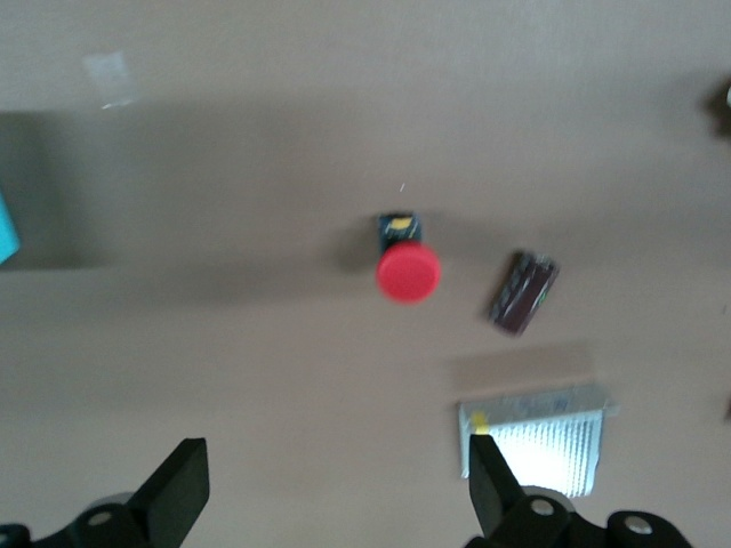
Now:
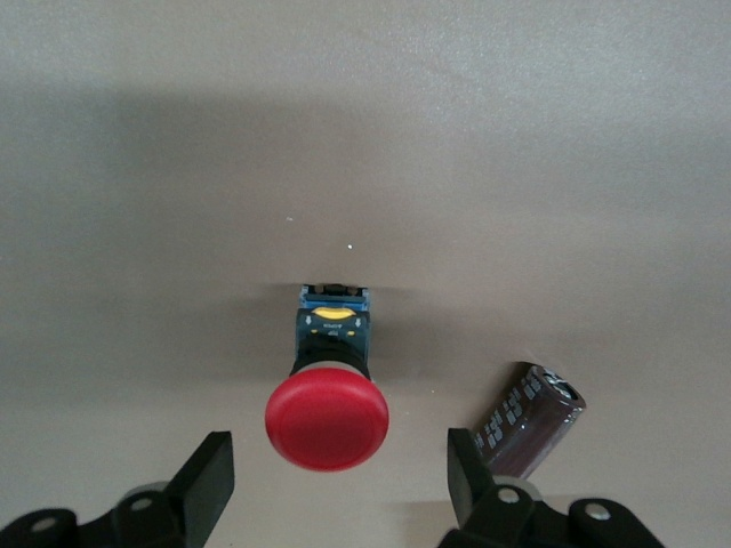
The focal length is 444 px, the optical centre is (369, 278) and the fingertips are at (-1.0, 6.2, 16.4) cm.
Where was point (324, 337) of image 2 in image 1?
[397, 238]
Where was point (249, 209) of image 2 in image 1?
[340, 172]
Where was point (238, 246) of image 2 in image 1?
[336, 195]
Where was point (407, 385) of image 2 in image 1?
[445, 276]
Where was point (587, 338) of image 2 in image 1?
[558, 228]
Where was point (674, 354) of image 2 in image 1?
[617, 232]
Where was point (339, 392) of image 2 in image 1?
[411, 256]
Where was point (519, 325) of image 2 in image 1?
[512, 226]
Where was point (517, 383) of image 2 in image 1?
[516, 265]
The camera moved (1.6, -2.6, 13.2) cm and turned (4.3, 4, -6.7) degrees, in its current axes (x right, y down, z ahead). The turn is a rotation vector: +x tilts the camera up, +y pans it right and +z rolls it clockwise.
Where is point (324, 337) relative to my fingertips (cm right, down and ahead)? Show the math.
In image 1: (397, 238)
Lens distortion: small
Without the rotation = (397, 238) rotated by (-4.3, -4, 6.7) degrees = (368, 273)
Disparity in y = 273 − 337 = -64 px
Pixels from centre = 273 − 278 = -5 px
Depth = (focal length × move down − pixels from centre × move ahead) / disparity = (444 × (-2.6) − (-5) × 13.2) / (-64) = (-1154.4 − (-66)) / (-64) = -1088.4 / (-64) = 17.0 cm
Right of the camera = (x − centre x) × depth / focal length = (324 − 369) × 17.0 / 444 = -1.7 cm
Down from the camera = (y − centre y) × depth / focal length = (337 − 278) × 17.0 / 444 = 2.3 cm
From the fingertips = (right, down, depth) − fingertips = (-1.7, 2.3, 17.0) − (-1.0, 6.2, 16.4) = (-0.7, -3.9, 0.6) cm
Is that point where the fingertips would close? no
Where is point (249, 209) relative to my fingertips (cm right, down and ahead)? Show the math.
In image 1: (340, 172)
Lens distortion: small
Without the rotation = (340, 172) rotated by (-4.3, -4, 6.7) degrees = (320, 202)
Disparity in x = 320 − 249 = 71 px
Pixels from centre = 320 − 369 = -49 px
Depth = (focal length × move right − pixels from centre × move ahead) / disparity = (444 × 1.6 − (-49) × 13.2) / 71 = (710.4 − (-646.8)) / 71 = 1357.2 / 71 = 19.1 cm
Right of the camera = (x − centre x) × depth / focal length = (249 − 369) × 19.1 / 444 = -5.2 cm
Down from the camera = (y − centre y) × depth / focal length = (209 − 278) × 19.1 / 444 = -3.0 cm
From the fingertips = (right, down, depth) − fingertips = (-5.2, -3.0, 19.1) − (-1.0, 6.2, 16.4) = (-4.2, -9.2, 2.7) cm
Is that point where the fingertips would close? no
